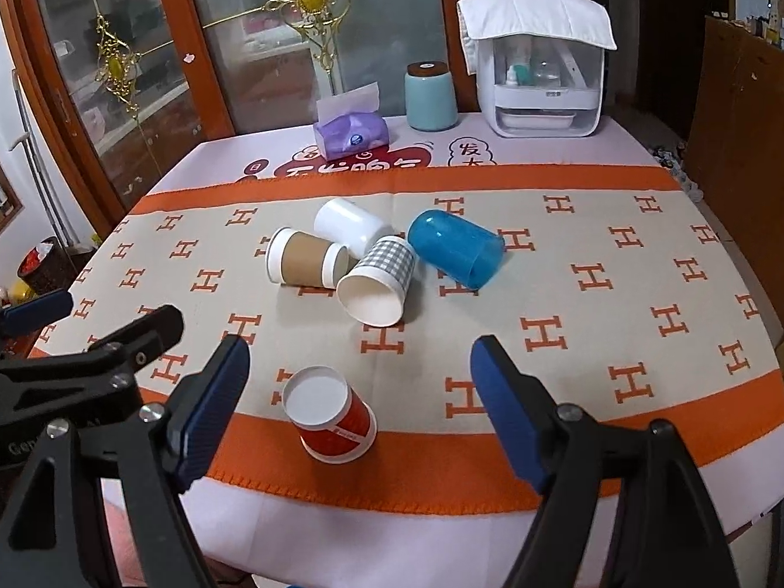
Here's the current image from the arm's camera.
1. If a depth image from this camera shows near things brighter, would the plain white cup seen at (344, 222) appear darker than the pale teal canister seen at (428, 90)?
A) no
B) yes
A
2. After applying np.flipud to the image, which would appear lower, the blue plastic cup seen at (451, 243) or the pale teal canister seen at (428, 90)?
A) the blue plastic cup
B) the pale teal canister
B
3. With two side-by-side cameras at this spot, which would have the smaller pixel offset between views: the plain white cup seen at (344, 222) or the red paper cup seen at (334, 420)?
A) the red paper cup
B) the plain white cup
B
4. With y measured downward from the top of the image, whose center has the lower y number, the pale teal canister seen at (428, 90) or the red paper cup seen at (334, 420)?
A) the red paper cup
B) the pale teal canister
B
